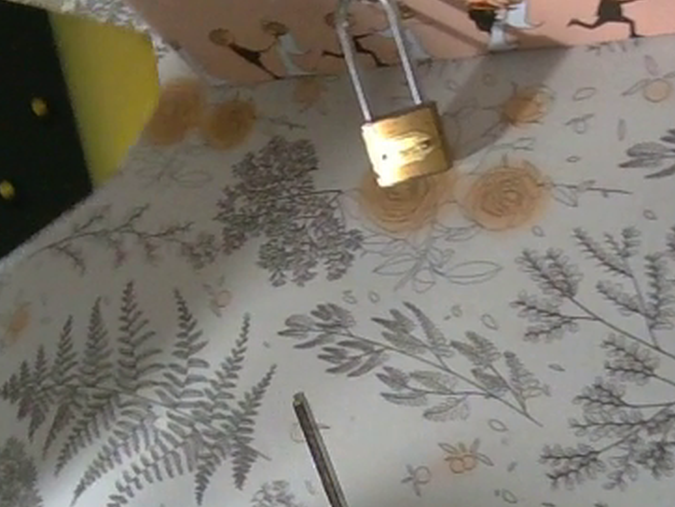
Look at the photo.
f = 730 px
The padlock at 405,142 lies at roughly 278 millimetres from the camera.
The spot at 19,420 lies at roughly 344 millimetres from the camera.
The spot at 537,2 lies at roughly 265 millimetres from the camera.
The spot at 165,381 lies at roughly 311 millimetres from the camera.
